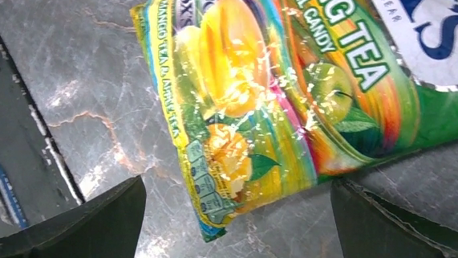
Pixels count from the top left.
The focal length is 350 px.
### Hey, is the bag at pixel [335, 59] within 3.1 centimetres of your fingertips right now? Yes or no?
No

